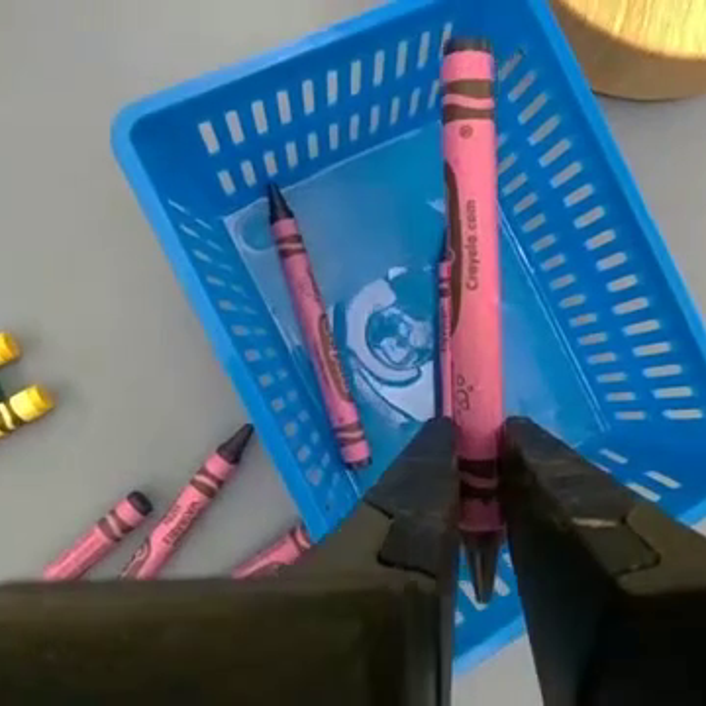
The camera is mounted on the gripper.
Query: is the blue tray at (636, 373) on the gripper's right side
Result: yes
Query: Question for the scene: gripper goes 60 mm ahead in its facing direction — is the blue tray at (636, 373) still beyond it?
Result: yes
